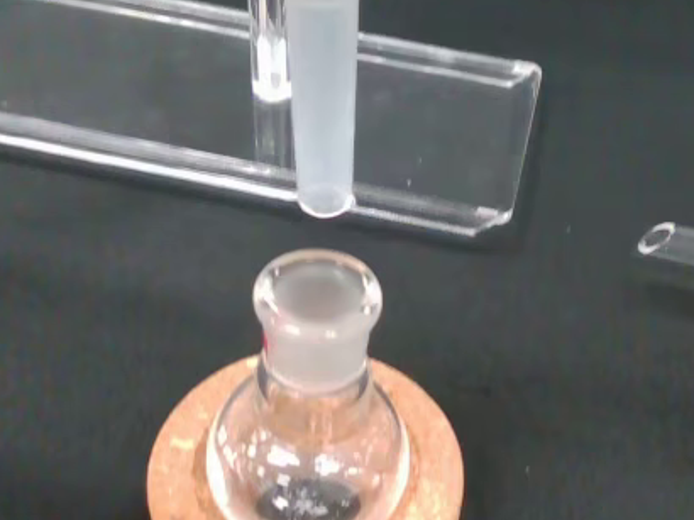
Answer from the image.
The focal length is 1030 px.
**Question:** Can you tell how far the spot at x=630, y=392 is from the camera in cm? Tell me briefly.
**Answer:** Somewhere near 31.1 cm.

**Question:** How far does the camera sit from the spot at x=220, y=138 in cm? Tell me briefly.
**Answer:** 38.6 cm, roughly.

**Question:** Say the depth of the spot at x=202, y=442. Use cm. Tell me briefly.
**Answer:** Roughly 25.7 cm.

**Question:** I want to know how far the spot at x=686, y=397 is from the camera. Use cm. Tell me briefly.
**Answer:** 31.1 cm.

**Question:** What's the distance from my viewpoint to the spot at x=466, y=46 in cm? Tell me briefly.
**Answer:** That's 43.9 cm.

**Question:** Compute the depth of the spot at x=283, y=449 in camera coordinates. Use cm. Tell me briefly.
**Answer:** It's roughly 23.4 cm from the lens.

**Question:** Depth reading at the spot at x=385, y=466 in cm? Tell me briefly.
**Answer:** Close to 24.5 cm.

